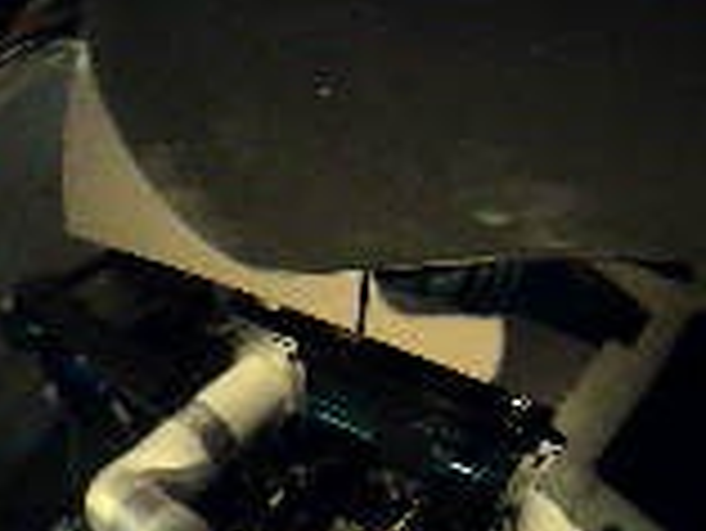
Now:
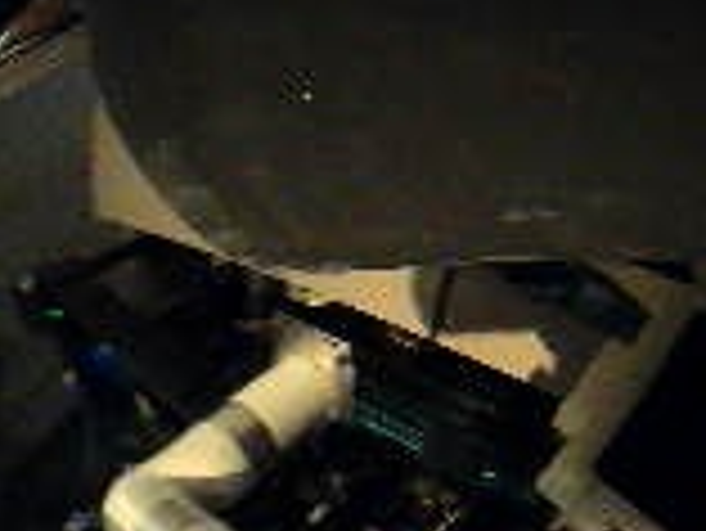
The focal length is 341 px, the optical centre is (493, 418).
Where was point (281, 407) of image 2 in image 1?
[239, 402]
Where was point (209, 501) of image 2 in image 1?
[174, 490]
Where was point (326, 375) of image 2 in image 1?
[280, 372]
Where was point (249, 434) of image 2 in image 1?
[208, 428]
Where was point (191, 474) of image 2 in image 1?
[158, 466]
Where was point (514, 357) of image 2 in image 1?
[436, 344]
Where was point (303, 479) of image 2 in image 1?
[270, 471]
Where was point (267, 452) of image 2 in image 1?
[227, 444]
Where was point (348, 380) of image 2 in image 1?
[301, 376]
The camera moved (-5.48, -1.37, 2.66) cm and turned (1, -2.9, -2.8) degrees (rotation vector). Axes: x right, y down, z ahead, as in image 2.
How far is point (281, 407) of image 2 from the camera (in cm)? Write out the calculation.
Match in image 1: (239, 402)
Lens distortion: too large to triangulate
Depth by eye ≈ 35.9 cm
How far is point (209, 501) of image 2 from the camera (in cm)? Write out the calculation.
Match in image 1: (174, 490)
Lens distortion: too large to triangulate
Depth by eye ≈ 27.0 cm
